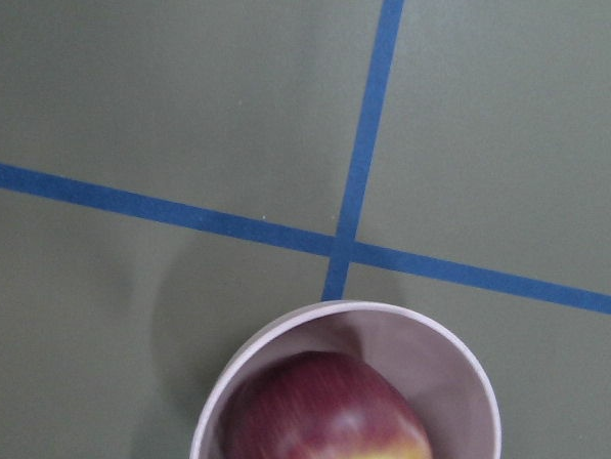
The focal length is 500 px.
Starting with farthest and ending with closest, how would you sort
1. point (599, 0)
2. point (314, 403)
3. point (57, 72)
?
1. point (599, 0)
2. point (57, 72)
3. point (314, 403)

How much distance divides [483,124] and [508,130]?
0.045 ft

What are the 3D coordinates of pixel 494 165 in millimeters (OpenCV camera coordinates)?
(95, -32, 246)

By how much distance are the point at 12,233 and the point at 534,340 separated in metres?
0.26

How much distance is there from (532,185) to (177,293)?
183 millimetres

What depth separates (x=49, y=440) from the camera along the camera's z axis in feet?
0.76

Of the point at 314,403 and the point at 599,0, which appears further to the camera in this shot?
the point at 599,0

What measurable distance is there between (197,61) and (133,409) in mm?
160

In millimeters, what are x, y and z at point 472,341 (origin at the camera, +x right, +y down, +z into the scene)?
(86, 58, 253)

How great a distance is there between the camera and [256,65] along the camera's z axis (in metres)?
0.23

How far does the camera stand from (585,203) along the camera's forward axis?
0.834 ft

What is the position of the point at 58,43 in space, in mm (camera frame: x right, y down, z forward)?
(-104, -79, 219)

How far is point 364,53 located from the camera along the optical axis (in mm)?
234

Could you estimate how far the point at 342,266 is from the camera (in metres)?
0.24

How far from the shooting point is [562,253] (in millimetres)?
255

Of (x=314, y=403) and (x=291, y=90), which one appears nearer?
(x=314, y=403)

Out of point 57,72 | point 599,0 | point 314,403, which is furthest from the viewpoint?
point 599,0

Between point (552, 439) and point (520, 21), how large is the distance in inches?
8.73

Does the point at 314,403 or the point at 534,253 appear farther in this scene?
the point at 534,253

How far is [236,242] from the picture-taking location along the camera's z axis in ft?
0.77

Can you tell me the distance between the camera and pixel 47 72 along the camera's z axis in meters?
0.22

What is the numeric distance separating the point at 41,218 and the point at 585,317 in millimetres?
272

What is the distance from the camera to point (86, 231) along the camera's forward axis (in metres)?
0.23
